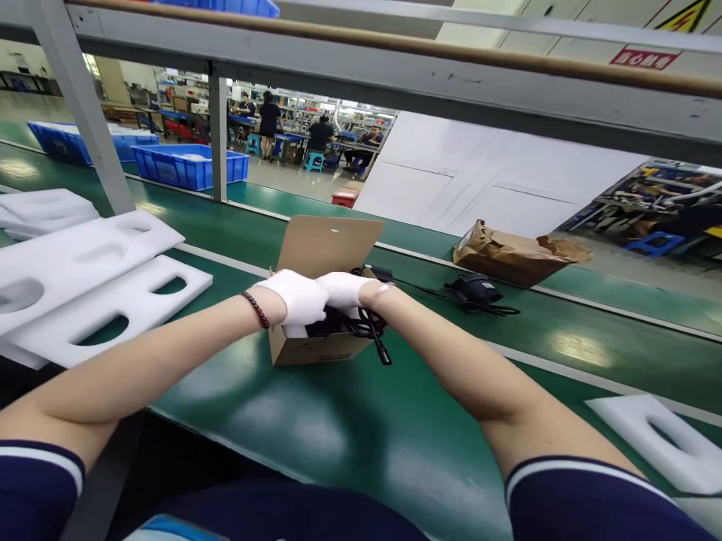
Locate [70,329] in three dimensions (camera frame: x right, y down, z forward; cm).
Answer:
(-46.1, 12.8, 26.7)

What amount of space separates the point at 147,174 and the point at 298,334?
4.151 feet

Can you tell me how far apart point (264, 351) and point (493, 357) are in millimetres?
416

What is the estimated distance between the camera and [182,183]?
89.1 centimetres

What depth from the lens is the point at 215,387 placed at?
0.43 metres

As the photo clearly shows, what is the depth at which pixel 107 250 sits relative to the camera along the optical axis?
353 millimetres

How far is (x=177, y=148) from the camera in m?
1.01

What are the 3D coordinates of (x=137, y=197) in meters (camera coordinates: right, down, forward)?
(-1.079, -0.477, 0.887)

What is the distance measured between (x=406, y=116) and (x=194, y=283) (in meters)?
1.85

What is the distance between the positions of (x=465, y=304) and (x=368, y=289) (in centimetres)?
55.9

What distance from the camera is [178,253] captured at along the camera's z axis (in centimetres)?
54.4

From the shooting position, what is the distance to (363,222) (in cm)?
37.6

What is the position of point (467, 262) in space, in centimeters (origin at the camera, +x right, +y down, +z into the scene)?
(37.0, -4.3, 100.3)

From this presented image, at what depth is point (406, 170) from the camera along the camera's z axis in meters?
1.75

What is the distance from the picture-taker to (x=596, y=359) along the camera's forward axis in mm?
820

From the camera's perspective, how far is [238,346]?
44.7 cm
